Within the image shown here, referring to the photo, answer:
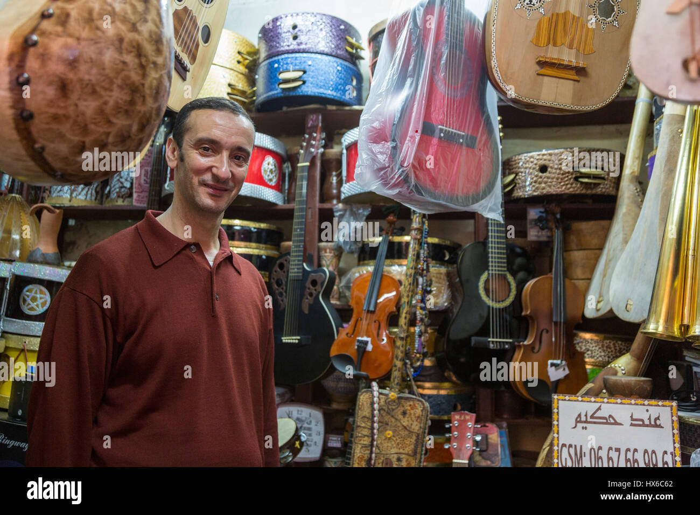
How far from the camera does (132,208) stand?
319cm

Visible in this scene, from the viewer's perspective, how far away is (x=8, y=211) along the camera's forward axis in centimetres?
262

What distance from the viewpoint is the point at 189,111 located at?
121cm

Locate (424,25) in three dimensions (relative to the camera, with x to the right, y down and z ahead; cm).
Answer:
(21, -65, 142)

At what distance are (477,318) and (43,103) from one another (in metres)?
2.25

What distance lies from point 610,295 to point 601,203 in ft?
3.21

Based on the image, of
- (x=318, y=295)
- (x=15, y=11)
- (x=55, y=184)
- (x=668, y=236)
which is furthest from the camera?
(x=318, y=295)

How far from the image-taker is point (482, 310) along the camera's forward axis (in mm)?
2568

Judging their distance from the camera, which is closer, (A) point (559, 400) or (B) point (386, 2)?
(A) point (559, 400)

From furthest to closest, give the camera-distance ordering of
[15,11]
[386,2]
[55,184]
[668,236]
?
[386,2] → [668,236] → [55,184] → [15,11]

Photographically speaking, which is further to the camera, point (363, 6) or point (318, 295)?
point (363, 6)

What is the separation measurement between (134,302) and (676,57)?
1093 mm

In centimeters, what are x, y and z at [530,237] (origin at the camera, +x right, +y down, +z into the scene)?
(99, -11, 281)

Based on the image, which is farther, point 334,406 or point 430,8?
point 334,406

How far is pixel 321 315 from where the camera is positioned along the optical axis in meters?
2.67

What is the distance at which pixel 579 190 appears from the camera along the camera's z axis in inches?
100

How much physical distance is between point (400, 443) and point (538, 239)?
53.4 inches

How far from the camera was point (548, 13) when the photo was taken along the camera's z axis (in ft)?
4.53

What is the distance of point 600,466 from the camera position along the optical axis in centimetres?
128

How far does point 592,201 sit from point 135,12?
103 inches

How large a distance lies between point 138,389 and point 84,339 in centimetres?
15

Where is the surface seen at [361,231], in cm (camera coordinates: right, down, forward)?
(7, -15, 300)

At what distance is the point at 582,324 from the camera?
2820 millimetres
